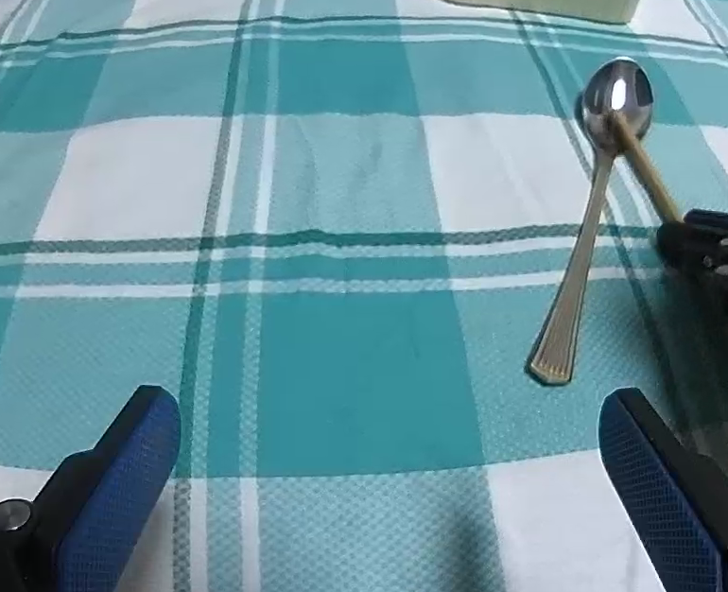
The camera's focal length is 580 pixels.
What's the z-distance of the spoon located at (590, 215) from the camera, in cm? It's roughly 24.0 cm from the lens.
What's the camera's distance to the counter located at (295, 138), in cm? Its depth is about 25.9 cm.
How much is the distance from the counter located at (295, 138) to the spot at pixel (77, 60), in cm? Straight line: 15.5 cm.
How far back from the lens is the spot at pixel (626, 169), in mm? Roughly 261 mm.
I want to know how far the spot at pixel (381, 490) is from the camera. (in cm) 17.4 cm from the camera.
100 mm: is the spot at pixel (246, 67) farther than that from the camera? yep
